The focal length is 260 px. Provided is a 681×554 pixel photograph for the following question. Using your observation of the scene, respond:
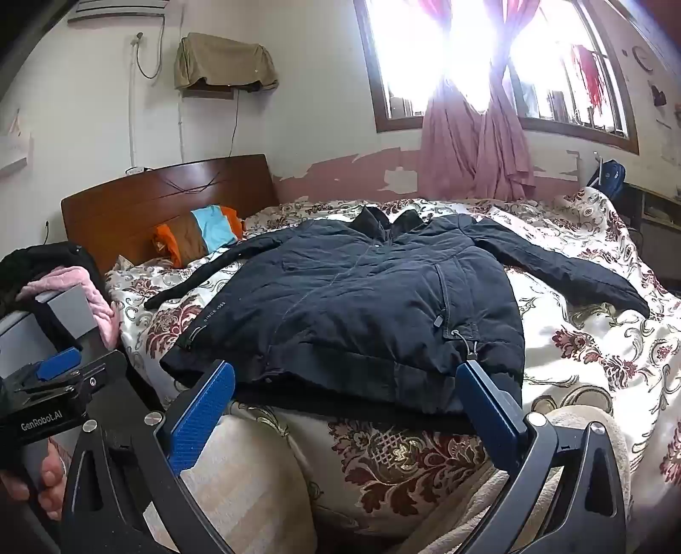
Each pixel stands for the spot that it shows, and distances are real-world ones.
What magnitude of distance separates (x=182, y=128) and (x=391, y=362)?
5.633ft

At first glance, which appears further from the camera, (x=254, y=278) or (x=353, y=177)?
(x=353, y=177)

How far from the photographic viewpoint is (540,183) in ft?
3.470

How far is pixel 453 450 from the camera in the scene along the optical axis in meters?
0.186

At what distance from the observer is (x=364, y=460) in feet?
0.671

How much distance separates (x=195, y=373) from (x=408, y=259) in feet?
1.248

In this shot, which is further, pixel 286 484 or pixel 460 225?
pixel 460 225

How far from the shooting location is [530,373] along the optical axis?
0.211 meters

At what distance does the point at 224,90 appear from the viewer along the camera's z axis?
1.301 meters

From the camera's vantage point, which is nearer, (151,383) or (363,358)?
(363,358)

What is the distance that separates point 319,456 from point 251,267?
391 mm

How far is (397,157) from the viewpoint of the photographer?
4.666ft

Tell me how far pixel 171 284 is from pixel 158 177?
71.1cm

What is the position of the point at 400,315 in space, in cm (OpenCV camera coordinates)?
(5.6, 2.6, 24.6)

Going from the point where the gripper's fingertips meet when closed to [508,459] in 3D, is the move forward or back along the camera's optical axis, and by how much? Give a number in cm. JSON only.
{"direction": "back", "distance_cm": 7.5}

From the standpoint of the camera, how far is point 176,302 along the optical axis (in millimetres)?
519

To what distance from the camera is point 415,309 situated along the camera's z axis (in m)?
0.260

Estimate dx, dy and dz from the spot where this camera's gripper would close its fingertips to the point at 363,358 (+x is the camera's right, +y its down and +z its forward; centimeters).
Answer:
(1.7, 2.3, 8.9)

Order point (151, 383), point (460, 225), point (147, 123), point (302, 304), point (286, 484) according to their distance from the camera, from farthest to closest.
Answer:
point (147, 123), point (460, 225), point (151, 383), point (302, 304), point (286, 484)

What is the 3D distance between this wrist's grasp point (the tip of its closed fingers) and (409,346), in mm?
107

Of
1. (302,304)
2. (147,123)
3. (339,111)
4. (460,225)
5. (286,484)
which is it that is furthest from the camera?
(339,111)

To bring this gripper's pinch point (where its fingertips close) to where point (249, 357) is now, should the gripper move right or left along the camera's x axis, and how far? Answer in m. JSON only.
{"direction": "left", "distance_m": 0.105}

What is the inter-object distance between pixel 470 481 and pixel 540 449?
19.1cm

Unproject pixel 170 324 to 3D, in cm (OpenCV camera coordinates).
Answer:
(-31.3, 6.5, 40.2)

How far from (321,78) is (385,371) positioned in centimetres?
190.0

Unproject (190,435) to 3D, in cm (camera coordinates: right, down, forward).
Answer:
(-5.0, 4.9, 6.6)

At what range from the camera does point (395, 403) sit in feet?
0.630
